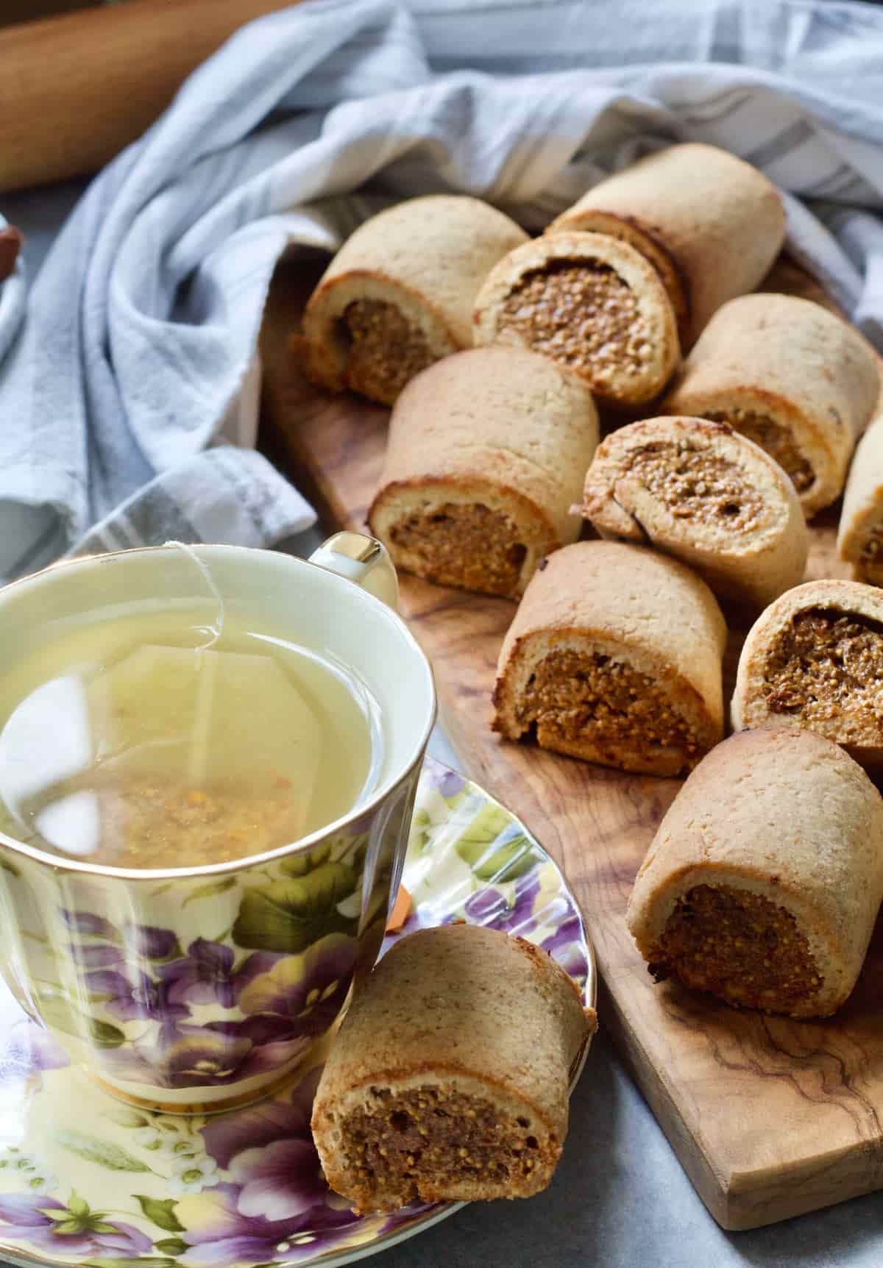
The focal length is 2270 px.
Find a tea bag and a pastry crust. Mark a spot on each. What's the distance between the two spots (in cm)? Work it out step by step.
Tea bag: pixel (207, 724), depth ≈ 43.5 cm
Pastry crust: pixel (452, 1071), depth ≈ 41.8 cm
Difference across the image ≈ 7.9 cm
Depth difference = 43.5 - 41.8 = 1.7 cm
Distance = sqrt(difference across the image^2 + depth difference^2) = sqrt(7.9^2 + 1.7^2) = 8.1 cm
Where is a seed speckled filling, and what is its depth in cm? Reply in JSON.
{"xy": [439, 1144], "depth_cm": 42.3}
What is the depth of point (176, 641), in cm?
45.3
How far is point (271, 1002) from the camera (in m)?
0.429
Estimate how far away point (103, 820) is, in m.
0.417
